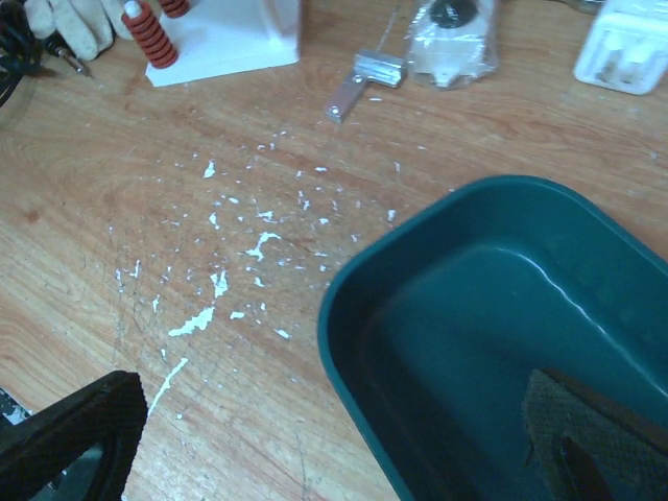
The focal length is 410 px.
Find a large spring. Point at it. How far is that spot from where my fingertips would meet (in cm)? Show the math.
Where the fingertips would meet: at (334, 388), depth ≈ 9.6 cm
Large spring: at (140, 20), depth ≈ 36.5 cm
Forward = object depth − fingertip depth = 36.5 − 9.6 = 26.9 cm
Right of the fingertips ≈ -17.4 cm
Down from the fingertips ≈ -24.1 cm
Straight-line distance = √(forward² + right² + down²) = √(26.9² + (-17.4)² + (-24.1)²) = 40.1 cm
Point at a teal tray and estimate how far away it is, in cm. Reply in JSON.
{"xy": [511, 279], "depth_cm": 26.3}
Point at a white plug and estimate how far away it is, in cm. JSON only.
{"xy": [624, 51], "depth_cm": 28.6}
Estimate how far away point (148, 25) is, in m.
0.373
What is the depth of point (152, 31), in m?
0.378
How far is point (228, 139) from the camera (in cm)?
36.9
